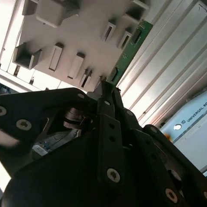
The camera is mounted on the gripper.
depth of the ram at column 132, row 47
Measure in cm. Around 15.9 centimetres.
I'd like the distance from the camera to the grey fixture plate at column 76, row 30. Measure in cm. Depth: 33.2 centimetres.
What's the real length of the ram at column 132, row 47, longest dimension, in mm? About 63 millimetres.
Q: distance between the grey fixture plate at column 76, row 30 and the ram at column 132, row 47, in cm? About 20.8 centimetres.
